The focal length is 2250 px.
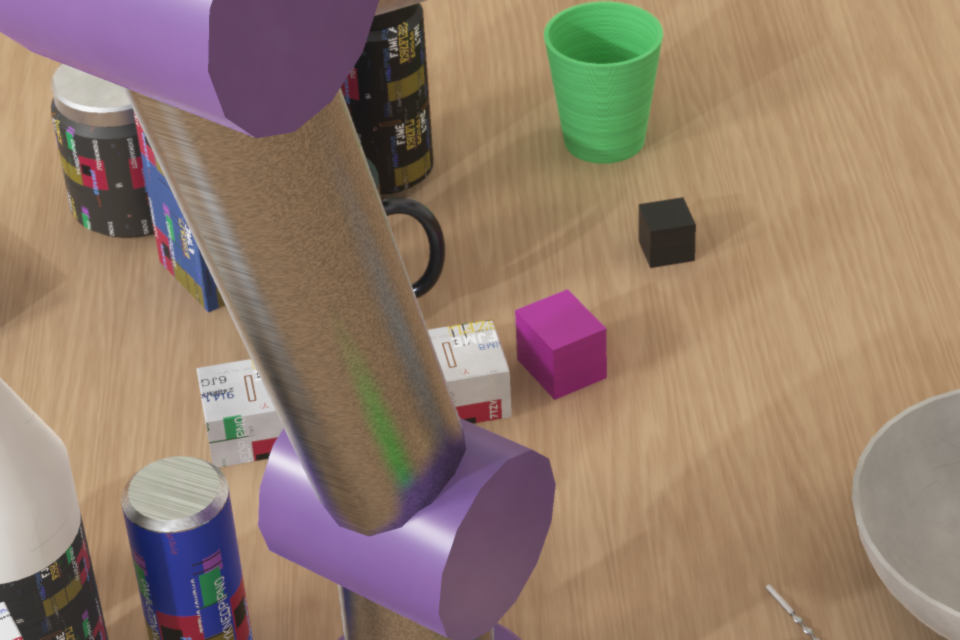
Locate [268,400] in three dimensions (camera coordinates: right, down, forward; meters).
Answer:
(-0.122, 0.046, 1.301)

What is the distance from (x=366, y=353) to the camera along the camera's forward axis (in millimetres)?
899

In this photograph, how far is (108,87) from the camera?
143.8 centimetres

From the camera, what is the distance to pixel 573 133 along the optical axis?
1.519 metres

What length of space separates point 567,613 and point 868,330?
11.69 inches

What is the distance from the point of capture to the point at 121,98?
1.427 meters

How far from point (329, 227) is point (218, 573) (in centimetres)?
33.2

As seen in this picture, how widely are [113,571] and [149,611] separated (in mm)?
119

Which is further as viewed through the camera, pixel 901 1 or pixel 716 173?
pixel 901 1

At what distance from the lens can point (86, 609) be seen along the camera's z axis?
1089mm

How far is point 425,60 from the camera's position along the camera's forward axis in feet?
4.817

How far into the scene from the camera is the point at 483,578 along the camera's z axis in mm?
1020

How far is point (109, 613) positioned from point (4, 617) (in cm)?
24.0

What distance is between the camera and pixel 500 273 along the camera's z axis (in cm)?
144.2

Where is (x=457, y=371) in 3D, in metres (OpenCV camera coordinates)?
(-0.013, 0.030, 1.313)

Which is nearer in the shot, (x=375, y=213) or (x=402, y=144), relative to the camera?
(x=375, y=213)
